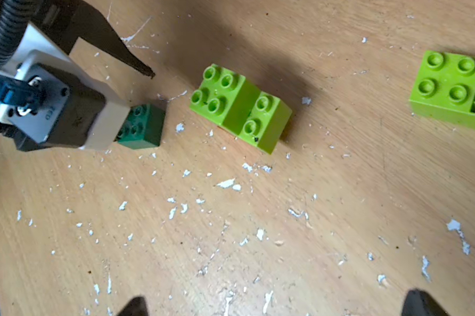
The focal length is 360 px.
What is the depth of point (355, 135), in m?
0.231
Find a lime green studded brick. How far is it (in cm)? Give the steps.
Location: (271, 114)
Opposite edges: (254, 145), (278, 98)
Size in pixels = √((278 − 254)² + (145 − 98)²) = 53 px
Physical size ≈ 3.1 cm
Depth = focal length × physical size / size in pixels = 360 × 3.1 / 53 = 21.1 cm
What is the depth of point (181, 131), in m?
0.305
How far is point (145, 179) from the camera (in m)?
0.305
